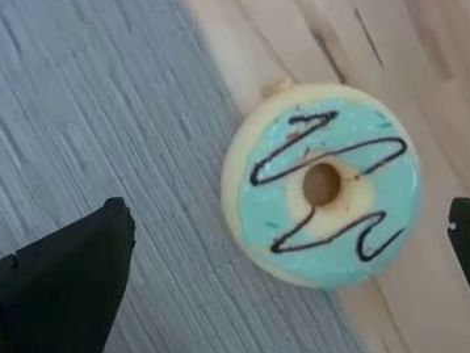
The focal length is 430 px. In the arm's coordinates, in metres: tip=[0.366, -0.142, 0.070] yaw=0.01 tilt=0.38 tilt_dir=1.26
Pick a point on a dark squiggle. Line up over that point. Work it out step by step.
Dark squiggle: at (311, 214)
Spot straight below the gripper: (265, 191)
Offset right in the picture: about 0.019 m
Offset up in the picture: about -0.010 m
Picture right, in the arm's axes = (cos(yaw), sin(yaw)) = (cos(0.01), sin(0.01)) = (1.000, 0.010)
Picture up, in the arm's axes = (-sin(yaw), cos(yaw)) = (-0.010, 1.000)
Move = offset right * picture right + offset up * picture up = 0.019 * (1.000, 0.010) + (-0.010) * (-0.010, 1.000) = (0.019, -0.010) m
New position = tip + move = (0.366, -0.142) + (0.019, -0.010) = (0.385, -0.152) m
Distance to move = sqrt(0.019^2 + (-0.010)^2) = 0.021 m
Lined up to begin with (within 0.02 m)? 0.021 >= 0.02, so no
